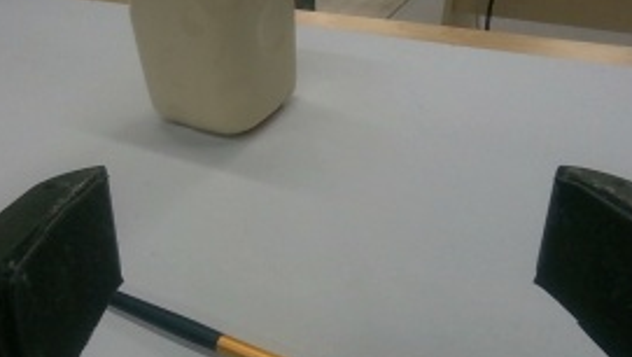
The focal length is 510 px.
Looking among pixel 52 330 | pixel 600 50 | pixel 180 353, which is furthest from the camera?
pixel 600 50

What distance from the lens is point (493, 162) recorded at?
0.29 metres

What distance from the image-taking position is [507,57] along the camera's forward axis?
0.41m

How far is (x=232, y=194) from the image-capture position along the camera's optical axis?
0.27 metres

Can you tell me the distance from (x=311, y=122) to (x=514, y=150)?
125 millimetres

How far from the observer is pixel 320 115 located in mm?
345

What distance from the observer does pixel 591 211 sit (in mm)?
86

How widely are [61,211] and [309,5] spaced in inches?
94.94

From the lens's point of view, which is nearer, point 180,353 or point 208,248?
point 180,353

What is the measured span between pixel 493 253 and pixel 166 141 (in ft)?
0.67

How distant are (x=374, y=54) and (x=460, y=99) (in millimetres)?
98

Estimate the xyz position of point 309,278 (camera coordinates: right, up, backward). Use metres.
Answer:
(-0.003, -0.044, -0.222)

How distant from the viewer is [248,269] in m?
0.23

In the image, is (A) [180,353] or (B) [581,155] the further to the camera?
(B) [581,155]

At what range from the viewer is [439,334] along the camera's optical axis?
7.72 inches

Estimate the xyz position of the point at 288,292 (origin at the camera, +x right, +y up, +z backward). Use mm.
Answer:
(-12, -49, -216)

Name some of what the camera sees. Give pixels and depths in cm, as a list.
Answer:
- brush [236,353]: 18.5 cm

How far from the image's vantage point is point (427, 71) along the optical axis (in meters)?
0.40
